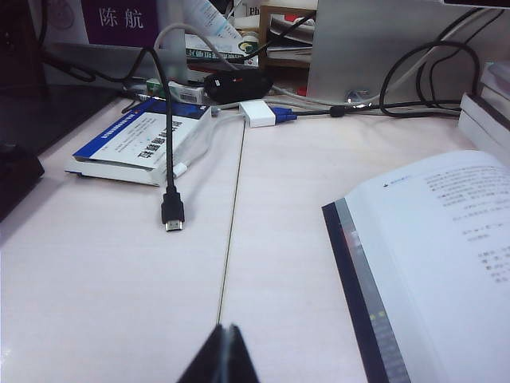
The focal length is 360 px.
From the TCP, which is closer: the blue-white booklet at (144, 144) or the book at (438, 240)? Go with the book.
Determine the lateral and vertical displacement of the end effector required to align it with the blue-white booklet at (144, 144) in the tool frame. It's 12.5 cm left and 6.9 cm down.
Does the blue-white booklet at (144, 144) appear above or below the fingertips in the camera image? In the camera image, the blue-white booklet at (144, 144) is above the fingertips.
